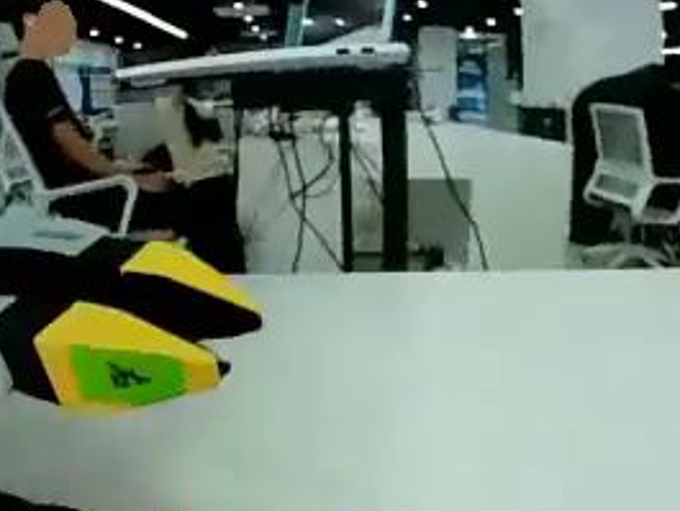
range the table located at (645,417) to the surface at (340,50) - 0.39 meters
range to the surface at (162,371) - 0.13 meters
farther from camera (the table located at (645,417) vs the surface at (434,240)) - The surface at (434,240)
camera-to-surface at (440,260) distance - 2.05 meters
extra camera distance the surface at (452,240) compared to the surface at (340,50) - 1.51 meters
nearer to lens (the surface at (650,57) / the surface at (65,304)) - The surface at (65,304)
